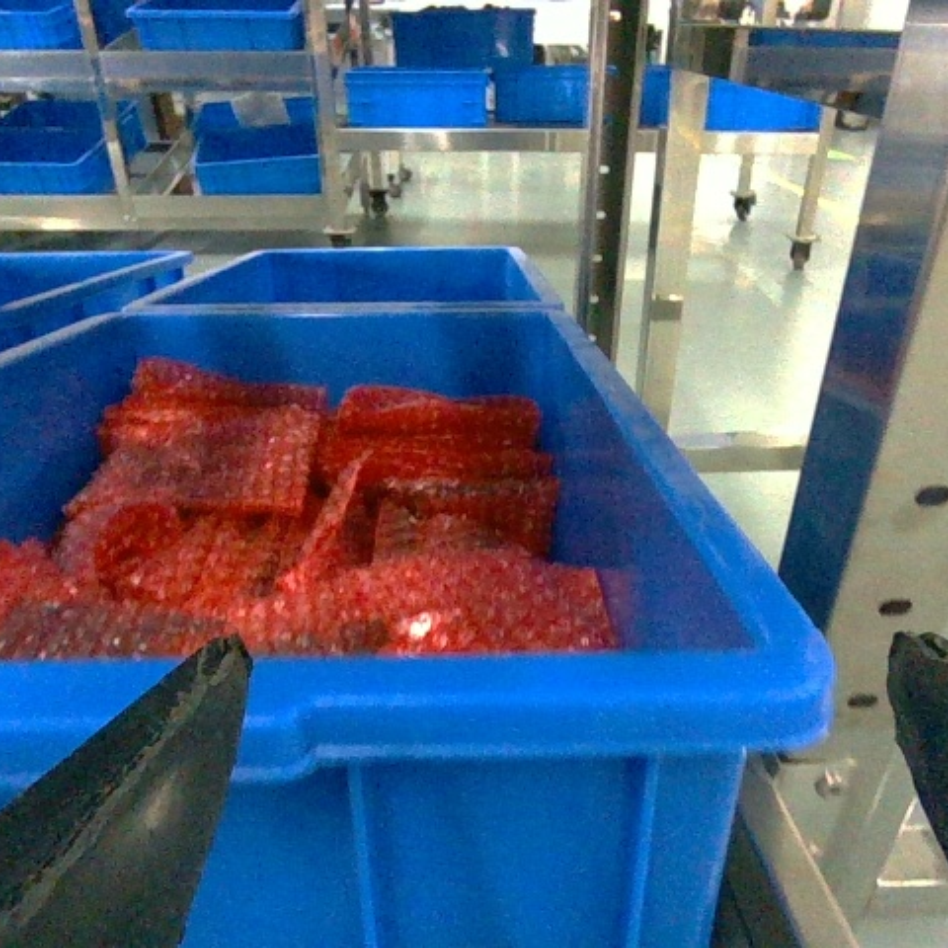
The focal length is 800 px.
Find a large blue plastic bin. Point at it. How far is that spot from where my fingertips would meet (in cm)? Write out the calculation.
Where the fingertips would meet: pixel (560, 671), depth ≈ 10.1 cm
Large blue plastic bin: pixel (366, 277), depth ≈ 102.9 cm
Ahead = object depth - fingertip depth = 102.9 - 10.1 = 92.8 cm
Right of the fingertips ≈ -16.8 cm
Down from the fingertips ≈ -30.0 cm
Straight-line distance = √(ahead² + right² + down²) = √(92.8² + (-16.8)² + (-30.0)²) = 99.0 cm
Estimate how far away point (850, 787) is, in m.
0.34
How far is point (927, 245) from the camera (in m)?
0.23
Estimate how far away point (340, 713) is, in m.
0.16
